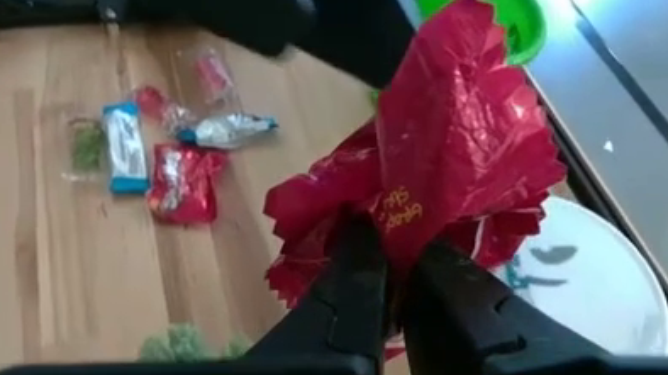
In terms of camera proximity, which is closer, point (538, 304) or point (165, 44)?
point (538, 304)

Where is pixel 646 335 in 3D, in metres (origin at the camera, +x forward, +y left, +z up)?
(0.374, -0.213, -0.100)

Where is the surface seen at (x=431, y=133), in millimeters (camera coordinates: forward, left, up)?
(95, -17, 9)

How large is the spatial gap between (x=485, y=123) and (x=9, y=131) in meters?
0.51

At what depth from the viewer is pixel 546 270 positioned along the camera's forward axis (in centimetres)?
45.3

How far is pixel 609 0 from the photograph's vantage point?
2.32 m

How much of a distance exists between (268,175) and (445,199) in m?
0.43

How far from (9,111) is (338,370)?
55.8cm

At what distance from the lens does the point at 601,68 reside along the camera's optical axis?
2.05 m

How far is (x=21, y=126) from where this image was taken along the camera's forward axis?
49.6 cm

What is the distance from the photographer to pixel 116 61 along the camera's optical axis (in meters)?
0.56

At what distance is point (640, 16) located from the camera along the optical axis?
2297 mm

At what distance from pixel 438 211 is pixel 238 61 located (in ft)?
1.73

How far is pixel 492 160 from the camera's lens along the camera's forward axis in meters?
0.09

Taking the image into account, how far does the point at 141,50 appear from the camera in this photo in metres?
0.57

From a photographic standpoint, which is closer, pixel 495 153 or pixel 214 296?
pixel 495 153

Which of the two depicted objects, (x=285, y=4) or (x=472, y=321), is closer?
(x=472, y=321)

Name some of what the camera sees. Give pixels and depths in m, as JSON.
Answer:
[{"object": "red candy", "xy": [448, 126], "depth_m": 0.093}]
